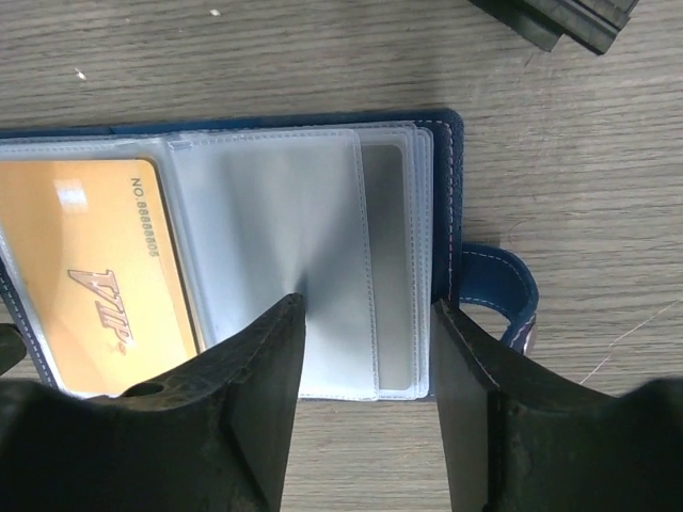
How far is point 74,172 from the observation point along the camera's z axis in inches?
5.47

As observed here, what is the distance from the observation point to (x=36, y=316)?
0.16 metres

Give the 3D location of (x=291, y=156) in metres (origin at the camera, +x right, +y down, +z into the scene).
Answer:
(-0.014, -0.028, 0.132)

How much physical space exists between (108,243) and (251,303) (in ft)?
0.15

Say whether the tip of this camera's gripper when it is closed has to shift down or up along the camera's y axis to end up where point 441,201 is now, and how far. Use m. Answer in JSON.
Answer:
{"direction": "up", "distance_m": 0.034}

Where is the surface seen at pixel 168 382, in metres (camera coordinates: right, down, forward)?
(-0.030, 0.022, 0.082)

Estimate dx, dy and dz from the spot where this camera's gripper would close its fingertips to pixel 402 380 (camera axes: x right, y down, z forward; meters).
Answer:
(0.013, 0.026, 0.011)

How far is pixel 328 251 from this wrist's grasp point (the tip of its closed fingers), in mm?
24

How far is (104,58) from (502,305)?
0.454ft

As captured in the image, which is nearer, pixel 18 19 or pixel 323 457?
pixel 18 19

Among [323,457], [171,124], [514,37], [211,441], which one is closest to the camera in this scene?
[211,441]

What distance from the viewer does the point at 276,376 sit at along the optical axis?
109 mm

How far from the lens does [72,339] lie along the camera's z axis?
165mm

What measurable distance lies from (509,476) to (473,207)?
0.09 meters

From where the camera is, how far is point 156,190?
0.458 ft

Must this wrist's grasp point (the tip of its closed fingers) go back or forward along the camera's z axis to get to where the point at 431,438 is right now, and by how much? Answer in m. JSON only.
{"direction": "forward", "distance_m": 0.031}

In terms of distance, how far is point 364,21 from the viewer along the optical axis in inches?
4.84

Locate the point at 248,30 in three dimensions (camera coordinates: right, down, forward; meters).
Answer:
(-0.025, -0.062, 0.128)

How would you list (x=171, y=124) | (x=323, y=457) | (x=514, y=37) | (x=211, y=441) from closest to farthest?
(x=211, y=441), (x=514, y=37), (x=171, y=124), (x=323, y=457)

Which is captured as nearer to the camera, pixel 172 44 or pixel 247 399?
pixel 247 399

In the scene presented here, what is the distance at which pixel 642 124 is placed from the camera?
12.3cm

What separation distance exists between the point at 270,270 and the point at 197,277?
0.079 feet

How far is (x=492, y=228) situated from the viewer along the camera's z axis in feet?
0.46

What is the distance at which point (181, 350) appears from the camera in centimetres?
16.1

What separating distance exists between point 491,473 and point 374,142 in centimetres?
8.8

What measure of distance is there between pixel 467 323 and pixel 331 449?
0.10 m
